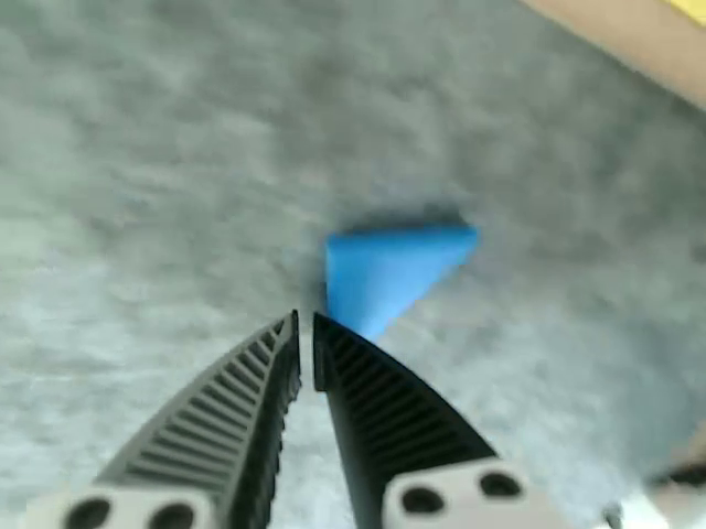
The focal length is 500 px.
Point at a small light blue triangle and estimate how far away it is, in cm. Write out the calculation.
Pixel: (392, 270)
Edges: (325, 311), (437, 214)
Size in pixels = sqrt((437 - 325)^2 + (311 - 214)^2) = 148 px
Real size ≈ 3.6 cm
Depth = focal length * real size / size in pixels = 500 * 3.6 / 148 = 12.2 cm
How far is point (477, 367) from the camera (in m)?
0.145
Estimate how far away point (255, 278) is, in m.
0.117
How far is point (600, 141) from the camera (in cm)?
11.3
